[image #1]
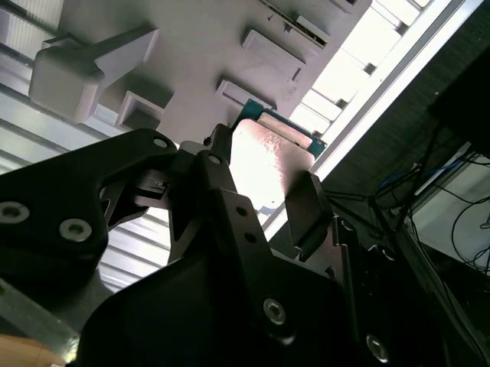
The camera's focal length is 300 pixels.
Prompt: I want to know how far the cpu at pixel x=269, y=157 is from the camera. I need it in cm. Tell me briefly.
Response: Maybe 15.3cm.

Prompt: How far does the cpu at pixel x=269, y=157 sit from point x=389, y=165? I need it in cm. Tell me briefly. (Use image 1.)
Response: Around 128.9cm.

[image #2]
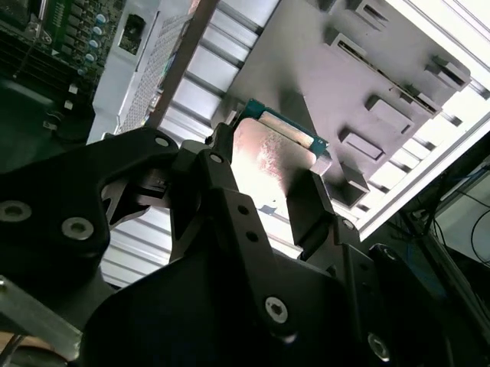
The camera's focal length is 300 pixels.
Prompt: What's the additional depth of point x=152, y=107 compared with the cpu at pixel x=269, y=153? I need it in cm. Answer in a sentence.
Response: The gap is 18.1cm.

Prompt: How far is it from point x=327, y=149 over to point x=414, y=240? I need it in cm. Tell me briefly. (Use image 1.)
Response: Estimated: 96.9cm.

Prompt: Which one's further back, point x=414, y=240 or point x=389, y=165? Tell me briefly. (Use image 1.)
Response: Point x=389, y=165, by depth.

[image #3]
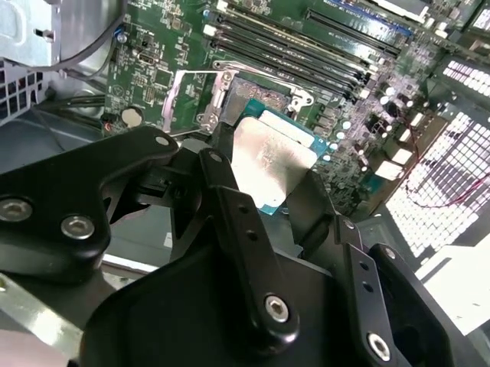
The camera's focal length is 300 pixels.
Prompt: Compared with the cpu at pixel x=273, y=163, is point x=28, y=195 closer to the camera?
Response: Yes

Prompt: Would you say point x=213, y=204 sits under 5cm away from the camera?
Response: No

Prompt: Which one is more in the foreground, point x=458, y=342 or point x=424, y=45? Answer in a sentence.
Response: The closer one is point x=458, y=342.

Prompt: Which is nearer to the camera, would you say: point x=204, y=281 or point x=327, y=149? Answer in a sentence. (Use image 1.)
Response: Point x=204, y=281 is the nearer one.

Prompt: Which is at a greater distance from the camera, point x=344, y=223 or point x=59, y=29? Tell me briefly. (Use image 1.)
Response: Point x=59, y=29.

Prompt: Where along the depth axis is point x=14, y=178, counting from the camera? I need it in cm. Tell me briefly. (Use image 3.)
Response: 6.8cm.

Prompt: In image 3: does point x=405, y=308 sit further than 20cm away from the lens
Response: No

